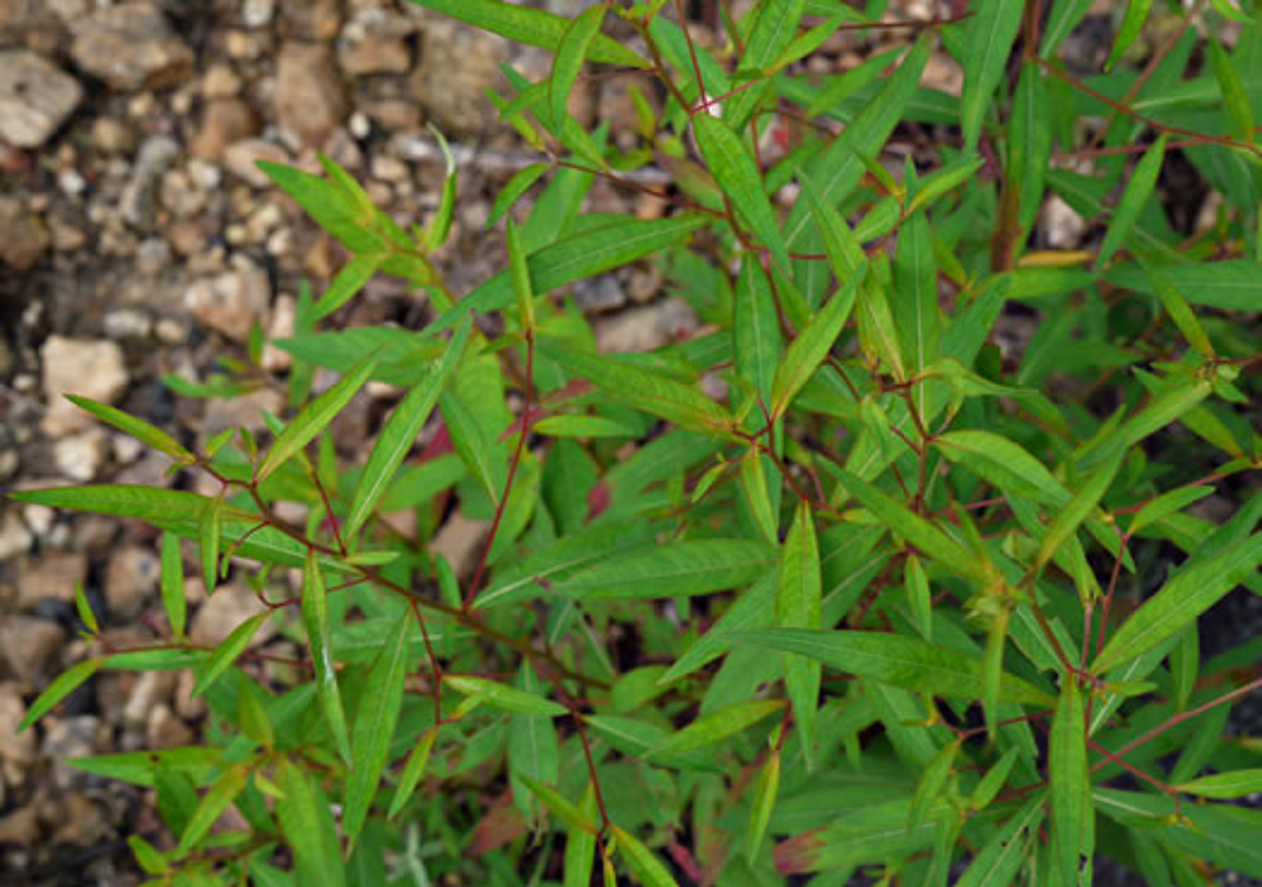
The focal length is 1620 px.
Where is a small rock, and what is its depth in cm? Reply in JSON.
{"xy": [457, 78], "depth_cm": 47.3}
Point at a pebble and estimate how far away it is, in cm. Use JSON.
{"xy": [308, 92], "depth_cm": 47.8}
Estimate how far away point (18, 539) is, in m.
0.451
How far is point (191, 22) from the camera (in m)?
0.487
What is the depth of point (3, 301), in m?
0.469
